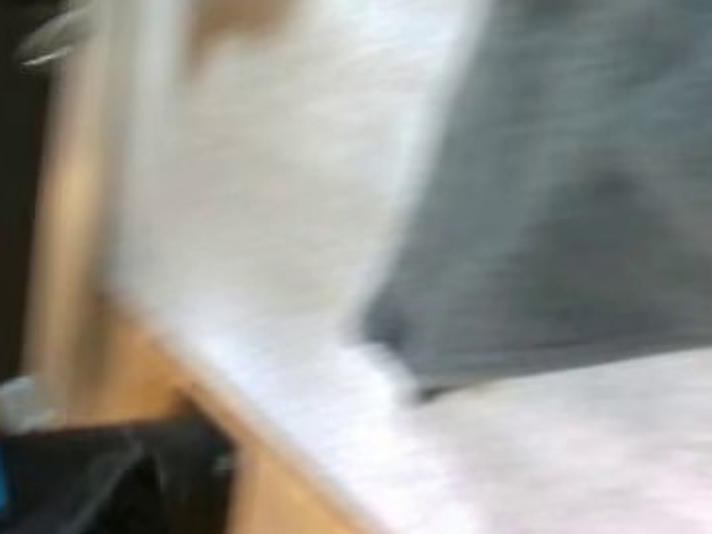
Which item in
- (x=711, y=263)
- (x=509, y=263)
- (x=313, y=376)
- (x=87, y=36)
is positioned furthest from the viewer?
(x=87, y=36)

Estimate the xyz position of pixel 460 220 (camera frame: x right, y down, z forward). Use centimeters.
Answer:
(3.0, -1.4, 34.5)

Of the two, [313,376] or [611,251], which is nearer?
[611,251]

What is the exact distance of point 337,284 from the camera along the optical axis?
0.415m

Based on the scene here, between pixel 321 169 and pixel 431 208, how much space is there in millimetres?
77

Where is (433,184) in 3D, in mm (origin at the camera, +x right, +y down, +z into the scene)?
(23, -25, 359)

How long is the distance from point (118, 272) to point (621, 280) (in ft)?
1.268

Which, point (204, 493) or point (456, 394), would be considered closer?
point (456, 394)

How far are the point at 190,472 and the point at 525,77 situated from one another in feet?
0.780

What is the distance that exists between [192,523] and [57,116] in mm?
311

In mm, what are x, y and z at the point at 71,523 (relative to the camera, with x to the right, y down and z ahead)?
(-21, 19, 93)

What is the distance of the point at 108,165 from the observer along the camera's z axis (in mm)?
640

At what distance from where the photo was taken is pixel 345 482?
40.9cm

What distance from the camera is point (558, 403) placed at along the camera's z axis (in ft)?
1.006

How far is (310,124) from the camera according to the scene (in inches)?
17.05

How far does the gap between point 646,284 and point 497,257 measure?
60 millimetres

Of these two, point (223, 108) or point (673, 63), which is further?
point (223, 108)

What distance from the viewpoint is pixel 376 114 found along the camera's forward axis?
0.391 metres

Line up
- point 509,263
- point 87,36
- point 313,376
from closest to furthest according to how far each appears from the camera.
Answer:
point 509,263 → point 313,376 → point 87,36

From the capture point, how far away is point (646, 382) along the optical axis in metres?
0.278

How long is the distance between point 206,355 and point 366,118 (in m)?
0.165

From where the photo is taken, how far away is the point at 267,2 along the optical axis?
46.6 cm

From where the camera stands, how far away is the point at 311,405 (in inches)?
16.97
